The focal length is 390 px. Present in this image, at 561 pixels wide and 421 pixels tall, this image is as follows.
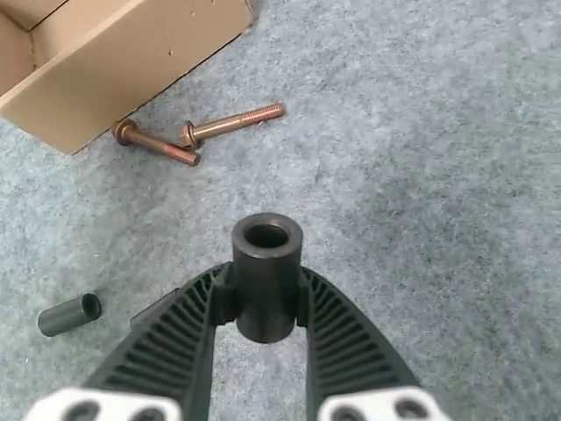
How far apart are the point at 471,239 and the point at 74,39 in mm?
382

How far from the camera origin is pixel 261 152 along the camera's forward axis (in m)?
0.271

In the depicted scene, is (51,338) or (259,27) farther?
(259,27)

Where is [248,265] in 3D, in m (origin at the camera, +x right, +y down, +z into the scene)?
(-0.011, 0.015, 0.109)

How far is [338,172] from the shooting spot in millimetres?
250

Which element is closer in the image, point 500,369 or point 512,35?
point 500,369

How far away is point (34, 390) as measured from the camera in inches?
10.16

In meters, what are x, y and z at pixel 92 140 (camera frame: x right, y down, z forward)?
(-0.159, -0.057, 0.322)

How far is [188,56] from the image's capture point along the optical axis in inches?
12.02

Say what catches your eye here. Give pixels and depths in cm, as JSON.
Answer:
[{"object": "short black cylindrical sleeve", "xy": [266, 254], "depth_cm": 10.6}]

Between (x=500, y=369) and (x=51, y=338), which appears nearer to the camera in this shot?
(x=500, y=369)

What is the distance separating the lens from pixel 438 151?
0.774ft

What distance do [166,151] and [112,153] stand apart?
55 millimetres

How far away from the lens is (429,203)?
0.227 m

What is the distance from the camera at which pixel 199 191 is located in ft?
0.901

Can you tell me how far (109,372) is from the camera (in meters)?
0.081

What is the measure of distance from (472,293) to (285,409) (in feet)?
0.379

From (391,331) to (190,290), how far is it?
13.4 cm
